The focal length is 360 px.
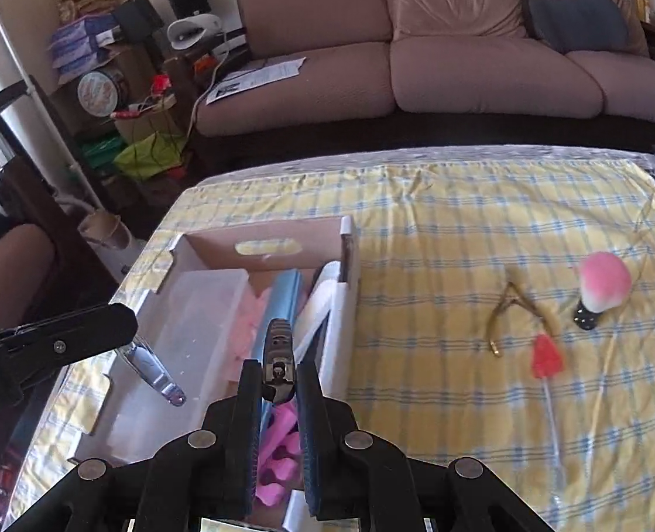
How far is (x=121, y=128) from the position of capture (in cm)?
116.8

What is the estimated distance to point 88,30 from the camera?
1132 millimetres

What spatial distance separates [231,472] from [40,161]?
172.9 centimetres

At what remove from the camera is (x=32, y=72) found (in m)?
1.074

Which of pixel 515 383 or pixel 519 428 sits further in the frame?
pixel 515 383

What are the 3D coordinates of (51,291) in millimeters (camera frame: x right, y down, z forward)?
(-665, 58, 687)

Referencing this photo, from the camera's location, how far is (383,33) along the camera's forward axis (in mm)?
1183

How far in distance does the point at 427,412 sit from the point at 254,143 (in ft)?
3.189

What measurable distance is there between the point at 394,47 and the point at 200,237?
106.8 centimetres

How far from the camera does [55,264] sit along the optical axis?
0.707 m

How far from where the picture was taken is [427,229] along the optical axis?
1.214ft

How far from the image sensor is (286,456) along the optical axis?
0.219 meters

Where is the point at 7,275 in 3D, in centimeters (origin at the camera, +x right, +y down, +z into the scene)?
(-70.7, 1.5, 56.7)

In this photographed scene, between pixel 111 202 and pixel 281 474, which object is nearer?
pixel 281 474

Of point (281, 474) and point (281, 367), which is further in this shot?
point (281, 474)

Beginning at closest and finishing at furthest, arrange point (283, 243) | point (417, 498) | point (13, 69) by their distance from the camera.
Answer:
point (417, 498) < point (283, 243) < point (13, 69)

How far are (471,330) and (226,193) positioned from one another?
394mm

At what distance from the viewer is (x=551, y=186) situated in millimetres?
386

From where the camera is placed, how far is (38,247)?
65.4cm

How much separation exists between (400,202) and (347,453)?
0.357 metres

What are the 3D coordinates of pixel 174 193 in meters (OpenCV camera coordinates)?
(-0.593, -0.291, 1.303)

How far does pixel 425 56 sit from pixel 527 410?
39.45 inches

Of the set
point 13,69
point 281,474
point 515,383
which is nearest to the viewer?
point 281,474
